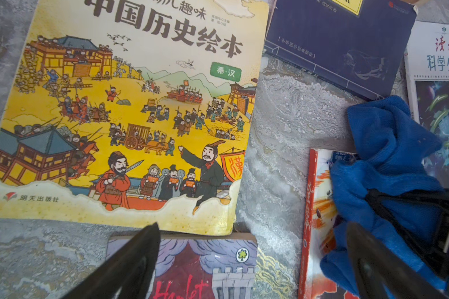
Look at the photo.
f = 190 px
If this photo were rotated a quarter turn clockwise, which part would the cover at x=447, y=50 end up in, top or bottom? Answer: bottom
Where, left or right, would the cloth at x=394, y=144 be in a left-right mirrored copy of the picture? Answer: left
